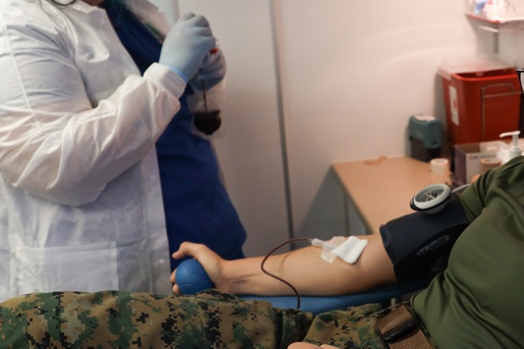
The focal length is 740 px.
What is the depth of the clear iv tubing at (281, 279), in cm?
165.5
